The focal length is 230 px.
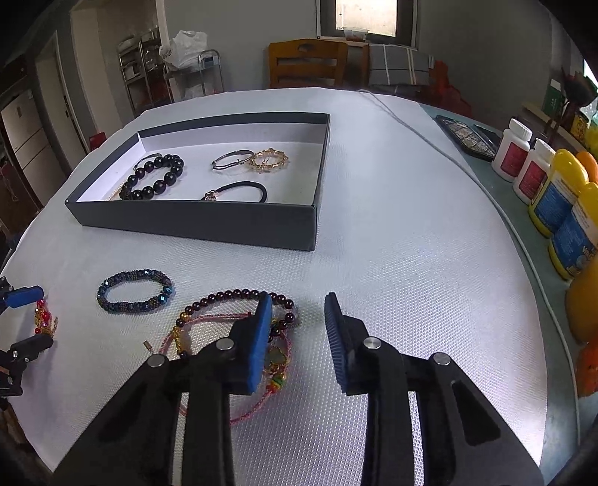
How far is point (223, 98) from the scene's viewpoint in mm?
469

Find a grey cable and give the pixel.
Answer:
[449,157]

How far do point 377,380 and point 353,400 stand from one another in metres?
0.06

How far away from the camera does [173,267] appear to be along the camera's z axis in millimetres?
156

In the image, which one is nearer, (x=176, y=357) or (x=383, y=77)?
(x=176, y=357)

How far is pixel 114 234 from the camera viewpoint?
0.598ft

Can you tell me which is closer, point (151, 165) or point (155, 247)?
point (155, 247)

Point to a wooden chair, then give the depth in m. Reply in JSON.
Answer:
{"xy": [307, 64], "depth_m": 0.900}

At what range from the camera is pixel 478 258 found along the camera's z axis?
149 millimetres

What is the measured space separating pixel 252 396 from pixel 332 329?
0.192ft

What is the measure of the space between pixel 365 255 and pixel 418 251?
0.143 feet

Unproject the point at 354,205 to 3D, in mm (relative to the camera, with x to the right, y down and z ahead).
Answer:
(49, -34, 190)

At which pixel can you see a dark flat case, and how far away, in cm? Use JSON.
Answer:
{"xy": [467, 138], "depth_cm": 28.7}

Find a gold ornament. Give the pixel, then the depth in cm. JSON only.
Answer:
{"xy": [268, 161], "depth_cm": 23.6}

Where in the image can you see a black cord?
(239, 191)

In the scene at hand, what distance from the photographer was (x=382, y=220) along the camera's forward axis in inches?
7.00

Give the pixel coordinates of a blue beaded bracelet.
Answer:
(135, 292)

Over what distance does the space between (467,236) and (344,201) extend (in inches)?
4.70

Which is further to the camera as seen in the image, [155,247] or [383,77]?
[383,77]

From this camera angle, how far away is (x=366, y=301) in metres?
0.14

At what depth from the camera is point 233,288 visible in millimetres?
144

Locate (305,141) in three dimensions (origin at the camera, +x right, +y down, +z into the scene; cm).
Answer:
(1.2, -12.7, 26.1)

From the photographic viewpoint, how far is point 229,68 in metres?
0.99
